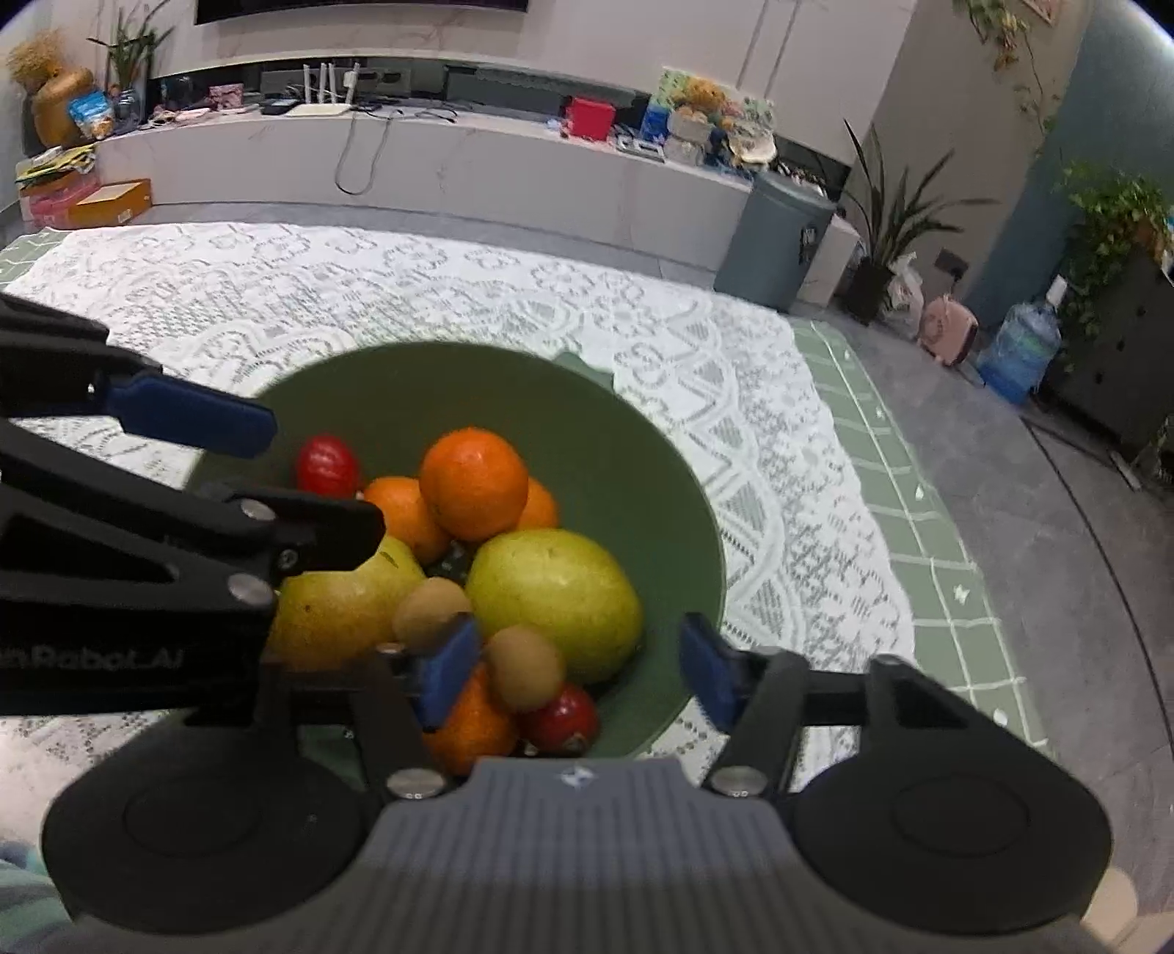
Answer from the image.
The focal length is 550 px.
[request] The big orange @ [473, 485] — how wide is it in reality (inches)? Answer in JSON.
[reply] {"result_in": 1.6}
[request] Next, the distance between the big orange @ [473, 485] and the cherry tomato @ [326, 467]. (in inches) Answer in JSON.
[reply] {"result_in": 2.7}
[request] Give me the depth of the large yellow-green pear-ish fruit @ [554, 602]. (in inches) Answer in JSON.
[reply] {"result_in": 7.5}
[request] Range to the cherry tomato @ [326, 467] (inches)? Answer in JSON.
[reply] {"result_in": 8.5}
